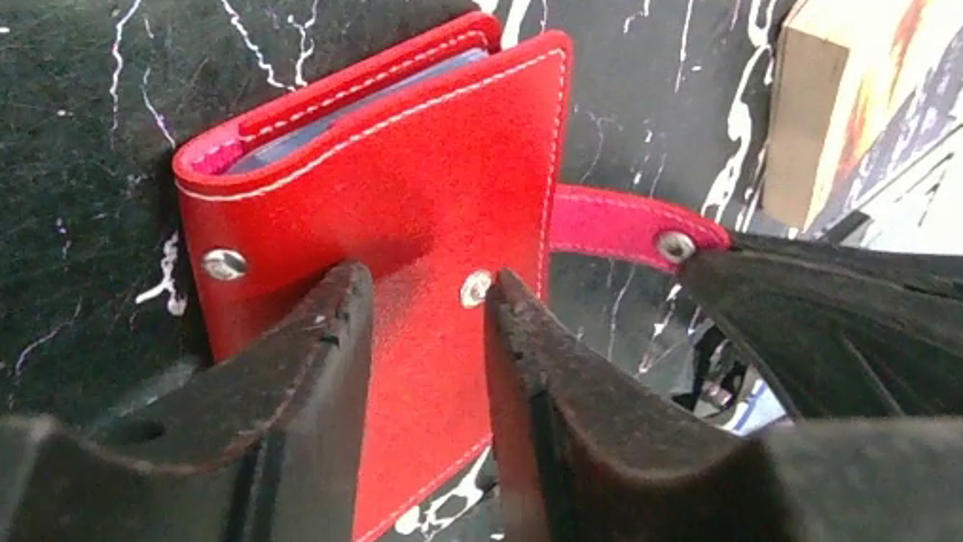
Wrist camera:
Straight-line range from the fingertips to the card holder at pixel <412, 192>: 0.016 meters.
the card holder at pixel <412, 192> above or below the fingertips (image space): Above.
